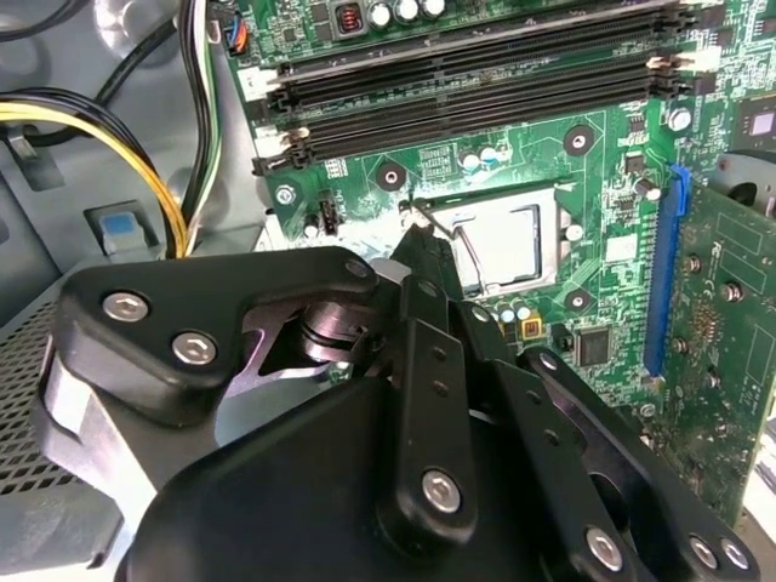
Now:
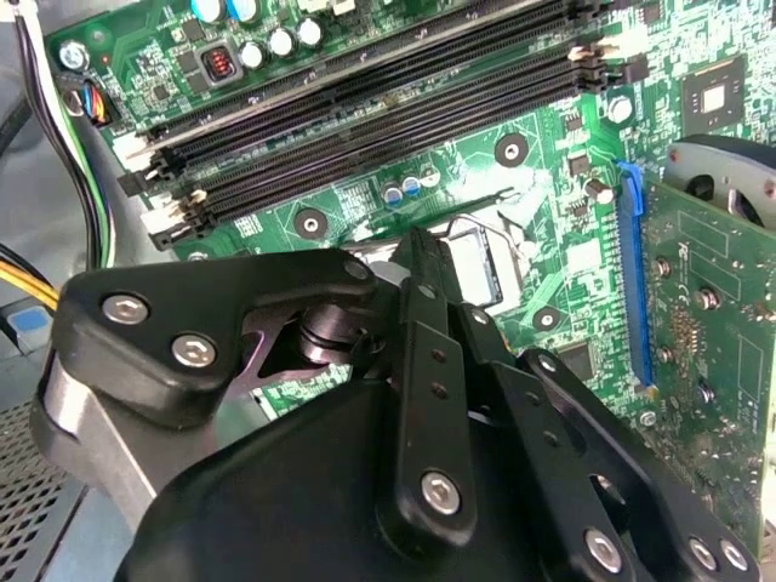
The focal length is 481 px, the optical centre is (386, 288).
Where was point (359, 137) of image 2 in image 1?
[452, 105]
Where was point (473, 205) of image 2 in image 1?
[533, 186]
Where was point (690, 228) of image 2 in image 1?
[727, 229]
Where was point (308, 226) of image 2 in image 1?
[388, 177]
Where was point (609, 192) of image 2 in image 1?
[657, 191]
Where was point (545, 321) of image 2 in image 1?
[575, 302]
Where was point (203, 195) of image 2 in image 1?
[306, 133]
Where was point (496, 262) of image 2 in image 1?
[542, 241]
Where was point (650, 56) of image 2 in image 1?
[717, 75]
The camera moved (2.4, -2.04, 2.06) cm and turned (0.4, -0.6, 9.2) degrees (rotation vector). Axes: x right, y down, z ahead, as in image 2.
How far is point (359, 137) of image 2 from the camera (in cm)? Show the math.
Same point in image 1: (452, 105)
Lens distortion: small
Without the rotation = (452, 105) rotated by (-0.4, 0.6, -9.2) degrees = (427, 100)
Parallax in x = 427 - 359 = 68 px
Pixels from centre = 427 - 386 = 41 px
Depth = (focal length × move right - pixels from centre × move ahead) / parallax = (481 × 2.4 - 41 × 2.06) / 68 = (1154.4 - 84.46) / 68 = 1069.94 / 68 = 15.7 cm
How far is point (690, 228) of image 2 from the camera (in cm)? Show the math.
Same point in image 1: (727, 229)
Lens distortion: small
Without the rotation = (727, 229) rotated by (-0.4, 0.6, -9.2) degrees = (720, 177)
Parallax in y = 177 - 228 = -51 px
Pixels from centre = 177 - 288 = -111 px
Depth = (focal length × move down - pixels from centre × move ahead) / parallax = (481 × (-2.04) - (-111) × 2.06) / (-51) = (-981.24 - (-228.66)) / (-51) = -752.58 / (-51) = 14.8 cm
